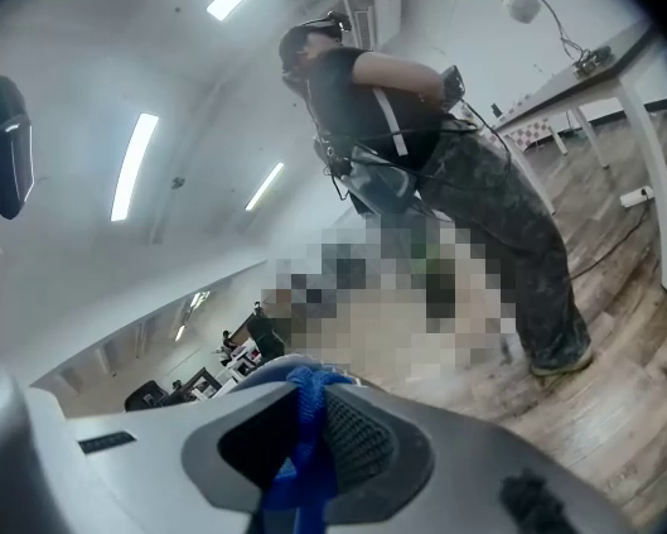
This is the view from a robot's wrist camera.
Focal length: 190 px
closer one? pixel x=262, y=243 / pixel x=199, y=200
a: pixel x=262, y=243
b: pixel x=199, y=200
Answer:
b
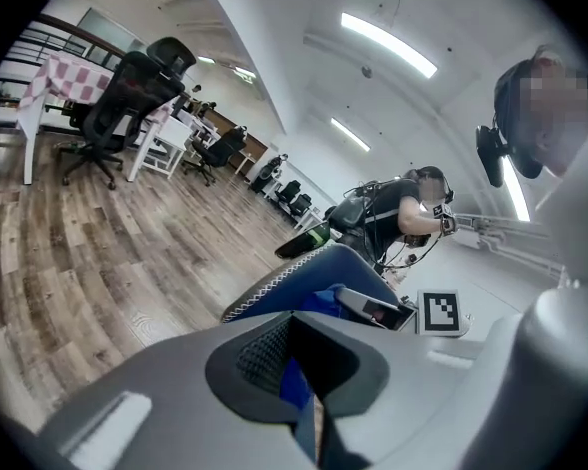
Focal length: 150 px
closer one? pixel x=186, y=216 / the chair @ x=310, y=274
a: the chair @ x=310, y=274
b: pixel x=186, y=216
Answer:
a
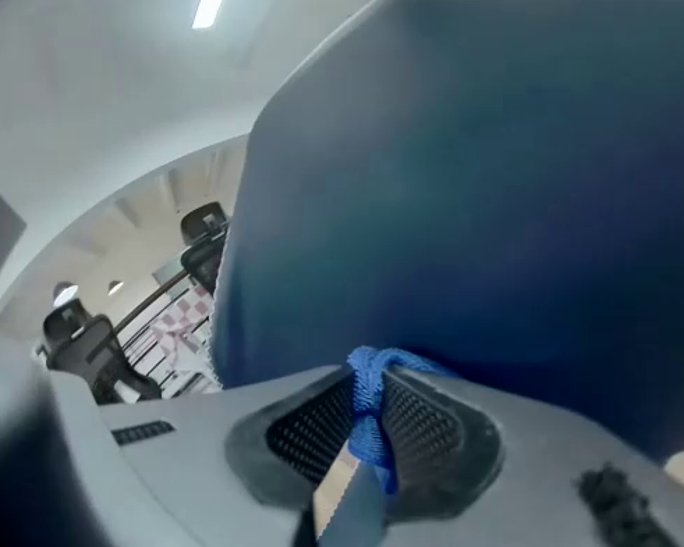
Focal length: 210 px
closer one? pixel x=248, y=206 / pixel x=361, y=386
a: pixel x=361, y=386
b: pixel x=248, y=206
Answer:
a
